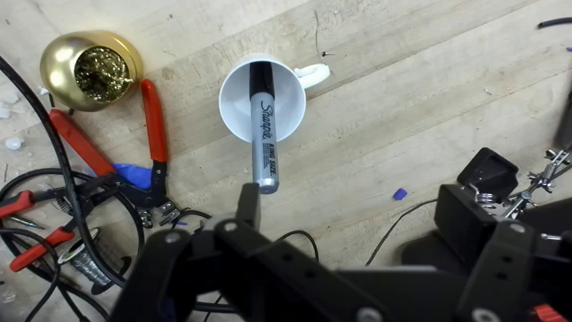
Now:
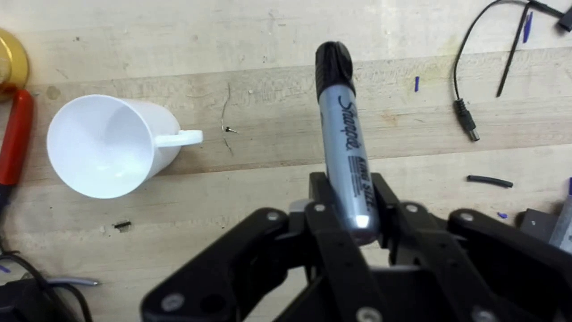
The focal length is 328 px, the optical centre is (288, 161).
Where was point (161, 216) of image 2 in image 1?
[288, 145]
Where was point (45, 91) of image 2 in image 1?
[161, 74]
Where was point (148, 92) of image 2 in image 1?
[247, 44]
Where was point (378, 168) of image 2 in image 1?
[460, 43]
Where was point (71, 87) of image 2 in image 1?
[181, 63]
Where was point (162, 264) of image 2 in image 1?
[299, 181]
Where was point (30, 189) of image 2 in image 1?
[179, 159]
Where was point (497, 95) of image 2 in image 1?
out of view
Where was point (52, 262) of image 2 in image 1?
[216, 207]
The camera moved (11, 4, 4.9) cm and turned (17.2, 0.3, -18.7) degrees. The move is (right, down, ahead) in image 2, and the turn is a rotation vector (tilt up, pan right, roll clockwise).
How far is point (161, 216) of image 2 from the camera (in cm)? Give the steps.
In image 1: (288, 145)
Lens distortion: small
With the camera's turn undone = (288, 145) rotated by (-17.2, -0.3, 18.7) degrees = (275, 244)
Disparity in x = 275 - 161 = 114 px
Pixels from centre = 275 - 288 = -13 px
Depth = (focal length * move right - pixels from centre * move ahead) / disparity = (328 * 11 - (-13) * 4.9) / 114 = (3608 - (-63.7)) / 114 = 3671.7 / 114 = 32.2 cm
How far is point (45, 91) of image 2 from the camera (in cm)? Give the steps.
In image 1: (161, 74)
Lens distortion: small
With the camera's turn undone = (161, 74) rotated by (-17.2, -0.3, 18.7) degrees = (183, 138)
Disparity in x = 183 - 45 = 138 px
Pixels from centre = 183 - 288 = -105 px
Depth = (focal length * move right - pixels from centre * move ahead) / disparity = (328 * 11 - (-105) * 4.9) / 138 = (3608 - (-514.5)) / 138 = 4122.5 / 138 = 29.9 cm
